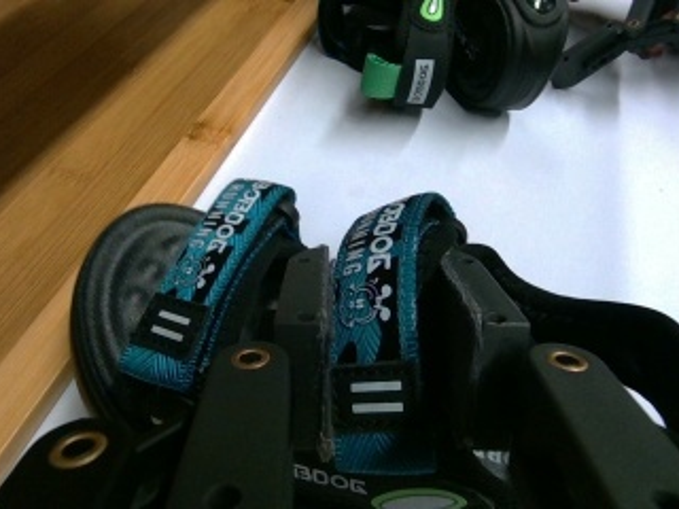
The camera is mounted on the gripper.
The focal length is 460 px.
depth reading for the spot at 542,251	0.215 m
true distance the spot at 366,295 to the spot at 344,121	0.178 m
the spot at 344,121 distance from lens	0.250 m
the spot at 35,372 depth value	0.153 m
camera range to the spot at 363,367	0.084 m
